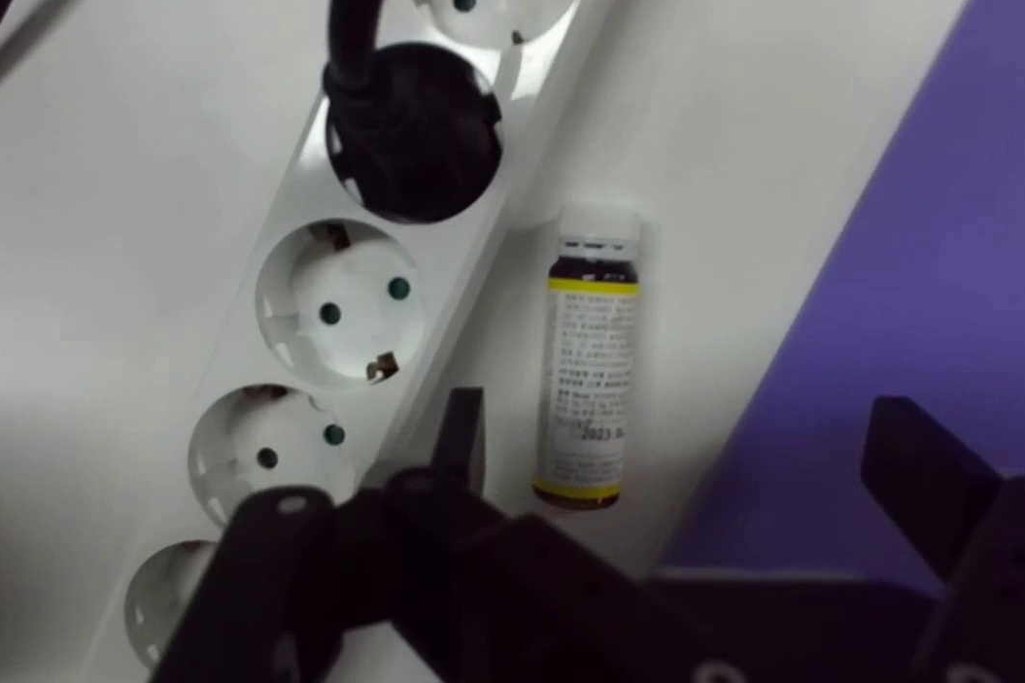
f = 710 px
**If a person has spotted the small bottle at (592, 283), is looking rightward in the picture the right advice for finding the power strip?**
no

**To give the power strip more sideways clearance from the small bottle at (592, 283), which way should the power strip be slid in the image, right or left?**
left

